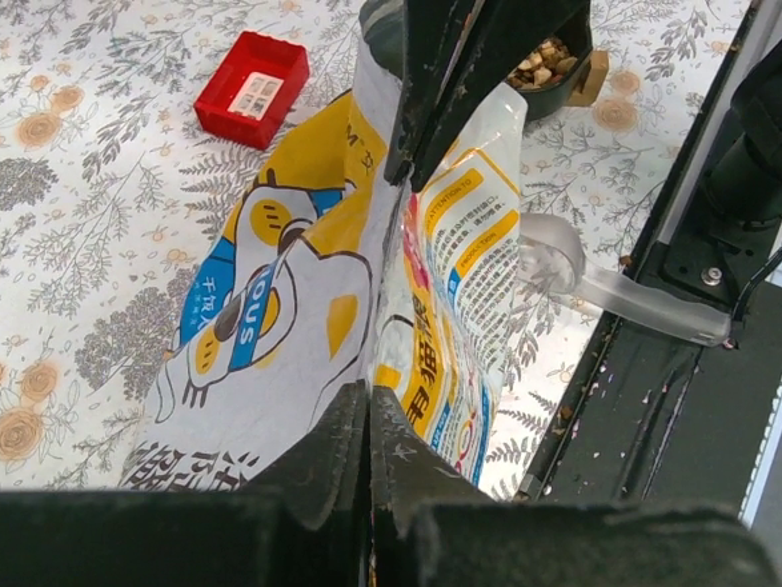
fingertip plane to the small round black bowl at [546, 99]	37.4 cm.
the small round black bowl at [546, 99] side-to-side offset	Right by 14.7 cm.
